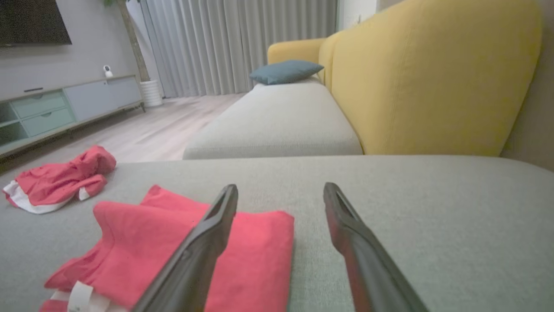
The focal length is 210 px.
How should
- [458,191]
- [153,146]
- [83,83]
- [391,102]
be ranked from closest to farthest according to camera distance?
1. [458,191]
2. [391,102]
3. [153,146]
4. [83,83]

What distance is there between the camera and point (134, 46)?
2939 mm

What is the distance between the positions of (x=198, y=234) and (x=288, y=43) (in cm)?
308.8

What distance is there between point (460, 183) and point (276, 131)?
1.518 feet

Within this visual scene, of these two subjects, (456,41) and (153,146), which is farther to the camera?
(153,146)

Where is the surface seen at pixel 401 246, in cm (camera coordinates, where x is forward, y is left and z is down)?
(21.6, -12.6, 7.5)

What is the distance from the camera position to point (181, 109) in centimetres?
282.7

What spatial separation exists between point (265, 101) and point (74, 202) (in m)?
0.840

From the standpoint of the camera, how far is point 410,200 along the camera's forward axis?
278 mm

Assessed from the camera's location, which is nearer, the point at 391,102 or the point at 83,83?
the point at 391,102

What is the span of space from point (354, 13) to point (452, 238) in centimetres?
250.6

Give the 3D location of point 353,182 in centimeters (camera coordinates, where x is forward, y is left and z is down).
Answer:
(32.4, -11.6, 1.4)

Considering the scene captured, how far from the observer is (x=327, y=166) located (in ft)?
1.257

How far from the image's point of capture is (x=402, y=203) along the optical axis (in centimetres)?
27.4

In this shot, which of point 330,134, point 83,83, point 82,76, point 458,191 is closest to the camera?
point 458,191

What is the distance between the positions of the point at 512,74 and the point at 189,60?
13.243 ft

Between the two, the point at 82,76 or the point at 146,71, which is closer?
the point at 82,76

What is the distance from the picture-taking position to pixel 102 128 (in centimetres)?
235.1

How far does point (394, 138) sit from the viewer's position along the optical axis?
1.715ft

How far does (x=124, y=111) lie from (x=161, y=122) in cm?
119.4

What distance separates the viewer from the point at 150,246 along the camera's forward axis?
0.656ft

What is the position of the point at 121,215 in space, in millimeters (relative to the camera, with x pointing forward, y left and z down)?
(215, 160, 43)

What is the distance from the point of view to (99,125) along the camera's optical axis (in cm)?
247.7
